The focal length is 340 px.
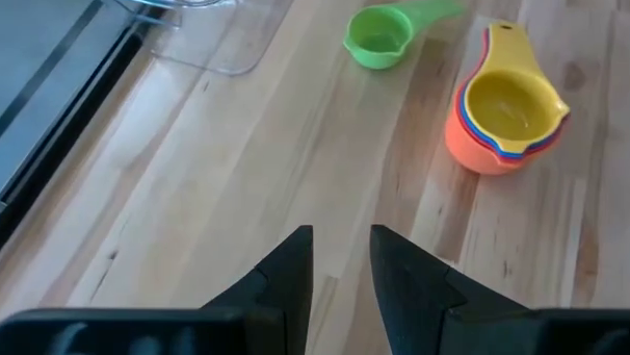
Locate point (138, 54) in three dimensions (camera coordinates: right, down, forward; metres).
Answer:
(-0.210, -0.146, 0.402)

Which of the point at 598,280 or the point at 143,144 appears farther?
the point at 143,144

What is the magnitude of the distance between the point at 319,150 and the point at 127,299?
0.724ft

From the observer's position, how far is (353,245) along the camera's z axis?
0.967 ft

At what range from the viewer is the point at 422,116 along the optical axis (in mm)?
337

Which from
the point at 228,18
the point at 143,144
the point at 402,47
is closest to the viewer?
the point at 402,47

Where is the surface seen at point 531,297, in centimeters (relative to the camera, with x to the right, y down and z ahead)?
(17.4, 9.6, 26.6)

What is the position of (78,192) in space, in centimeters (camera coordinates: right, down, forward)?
(-24.0, 1.5, 33.8)

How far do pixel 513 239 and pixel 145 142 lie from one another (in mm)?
367

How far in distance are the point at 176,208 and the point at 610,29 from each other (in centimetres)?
48.7

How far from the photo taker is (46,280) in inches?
12.07

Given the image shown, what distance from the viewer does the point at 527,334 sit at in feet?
0.131

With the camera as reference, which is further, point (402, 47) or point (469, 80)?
point (402, 47)

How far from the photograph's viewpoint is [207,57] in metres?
0.391

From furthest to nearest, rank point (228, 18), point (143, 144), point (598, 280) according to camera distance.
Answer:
point (228, 18), point (143, 144), point (598, 280)

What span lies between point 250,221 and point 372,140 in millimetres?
142

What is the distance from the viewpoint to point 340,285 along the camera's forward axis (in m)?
0.283

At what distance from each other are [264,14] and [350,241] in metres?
0.293

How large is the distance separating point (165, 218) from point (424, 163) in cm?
25.1

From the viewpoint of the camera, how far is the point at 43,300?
30.0 cm

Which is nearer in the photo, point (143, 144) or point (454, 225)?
point (454, 225)

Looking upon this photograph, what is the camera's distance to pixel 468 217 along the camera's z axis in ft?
0.967

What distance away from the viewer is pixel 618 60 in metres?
0.342
